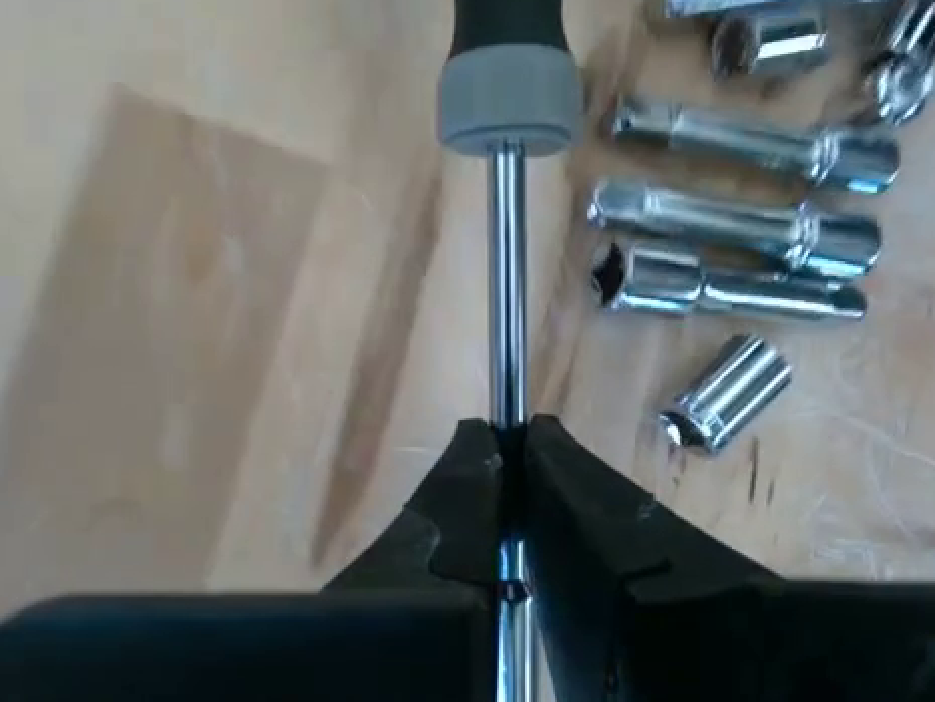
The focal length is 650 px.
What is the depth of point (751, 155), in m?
0.149
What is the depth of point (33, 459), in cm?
11.4
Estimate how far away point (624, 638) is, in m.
0.062
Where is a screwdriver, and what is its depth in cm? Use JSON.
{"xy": [511, 95], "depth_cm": 8.8}
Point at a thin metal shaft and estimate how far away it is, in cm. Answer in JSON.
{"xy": [507, 210], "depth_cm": 9.5}
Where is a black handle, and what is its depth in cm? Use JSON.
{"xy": [507, 15], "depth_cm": 9.0}
